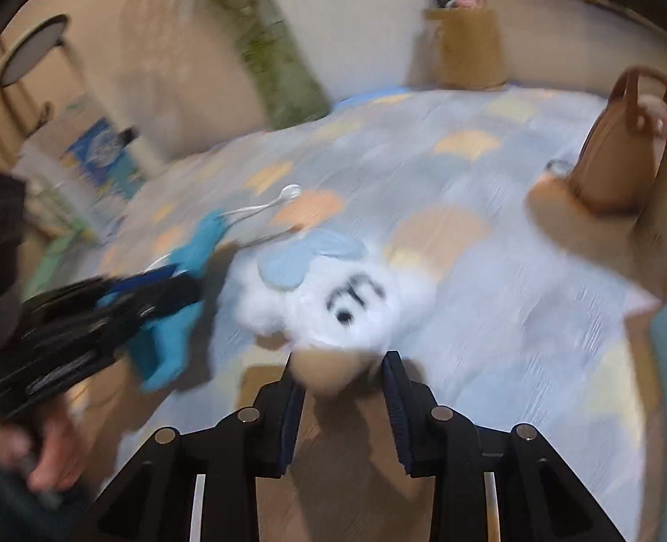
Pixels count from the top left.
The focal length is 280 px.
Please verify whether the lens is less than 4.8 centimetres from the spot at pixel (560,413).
No
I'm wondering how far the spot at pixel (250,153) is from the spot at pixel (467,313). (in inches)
13.2 inches
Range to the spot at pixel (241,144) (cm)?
39.3 centimetres
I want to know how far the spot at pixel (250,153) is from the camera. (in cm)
34.7 centimetres
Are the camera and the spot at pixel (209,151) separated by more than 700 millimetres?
No
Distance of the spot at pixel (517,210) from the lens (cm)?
14.6 centimetres
